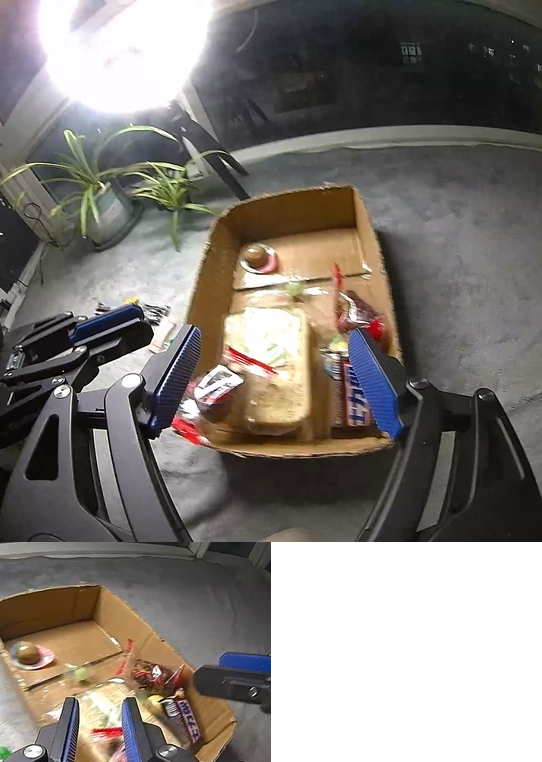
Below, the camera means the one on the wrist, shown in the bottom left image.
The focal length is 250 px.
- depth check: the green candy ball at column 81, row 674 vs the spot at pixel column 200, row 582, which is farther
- the spot at pixel column 200, row 582
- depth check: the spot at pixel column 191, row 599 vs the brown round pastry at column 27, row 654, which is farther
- the spot at pixel column 191, row 599
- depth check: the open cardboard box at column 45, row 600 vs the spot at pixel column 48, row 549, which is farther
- the spot at pixel column 48, row 549
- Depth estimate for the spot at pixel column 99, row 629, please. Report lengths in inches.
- approx. 14.0 inches
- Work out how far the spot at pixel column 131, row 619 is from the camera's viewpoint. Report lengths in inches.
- approx. 12.6 inches
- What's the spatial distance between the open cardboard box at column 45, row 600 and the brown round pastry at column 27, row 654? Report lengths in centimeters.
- approx. 7.6 centimeters
